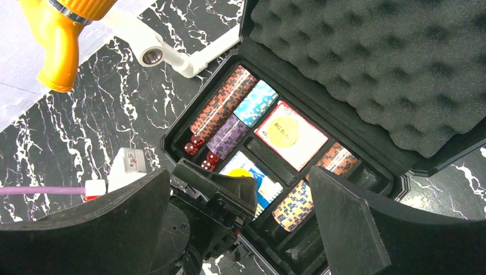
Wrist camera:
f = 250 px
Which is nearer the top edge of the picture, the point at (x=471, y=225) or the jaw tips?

The jaw tips are nearer the top of the picture than the point at (x=471, y=225).

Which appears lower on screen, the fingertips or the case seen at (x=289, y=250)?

The case seen at (x=289, y=250) is lower in the image.

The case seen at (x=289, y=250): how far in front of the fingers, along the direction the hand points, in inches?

Something like 1.2 in.

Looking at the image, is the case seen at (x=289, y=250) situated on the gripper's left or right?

The case seen at (x=289, y=250)? right.

